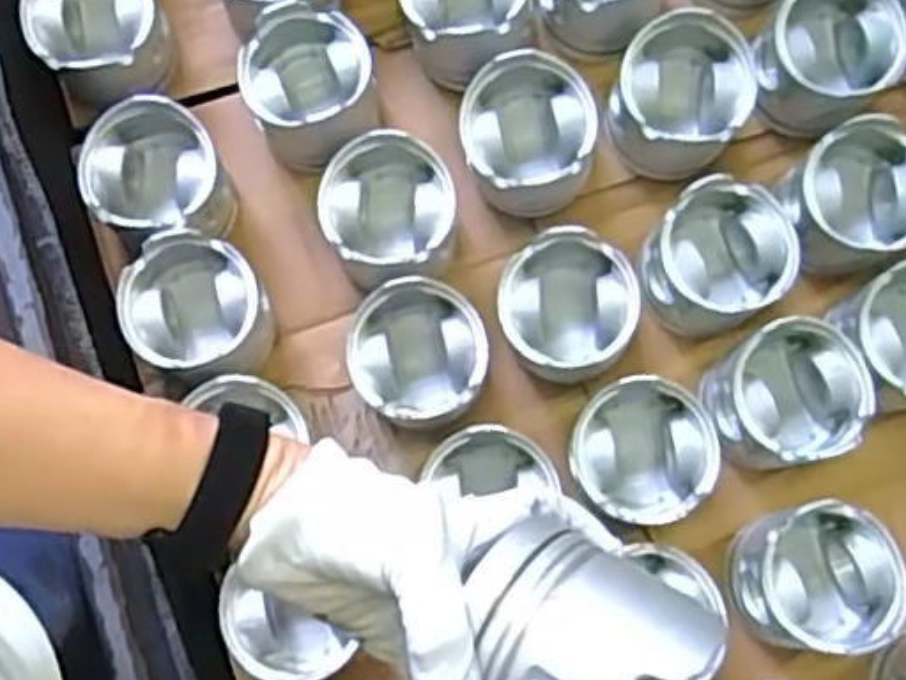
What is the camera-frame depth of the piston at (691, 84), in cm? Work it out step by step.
Opposite edges: (681, 7), (681, 180)
Physical span parallel to the image plane ≈ 12.5 cm
Span in pixels = 180 − 7 = 173 px
Focal length ≈ 1040 px
Depth = focal length × physical span ÷ span in pixels = 1040 × 12.5 ÷ 173 = 75.1 cm
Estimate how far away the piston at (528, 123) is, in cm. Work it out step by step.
Opposite edges: (529, 48), (528, 219)
Physical span parallel to the image plane ≈ 12.2 cm
Span in pixels = √((529 − 528)² + (219 − 48)²) = 171 px
Depth = focal length × physical span ÷ span in pixels = 1040 × 12.2 ÷ 171 = 74.2 cm
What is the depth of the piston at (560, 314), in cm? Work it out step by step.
Opposite edges: (568, 225), (568, 384)
Physical span parallel to the image plane ≈ 11.3 cm
Span in pixels = 384 − 225 = 159 px
Depth = focal length × physical span ÷ span in pixels = 1040 × 11.3 ÷ 159 = 73.9 cm
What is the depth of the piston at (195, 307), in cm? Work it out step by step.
Opposite edges: (115, 309), (272, 310)
Physical span parallel to the image plane ≈ 10.9 cm
Span in pixels = √((272 − 115)² + (310 − 309)²) = 157 px
Depth = focal length × physical span ÷ span in pixels = 1040 × 10.9 ÷ 157 = 72.2 cm
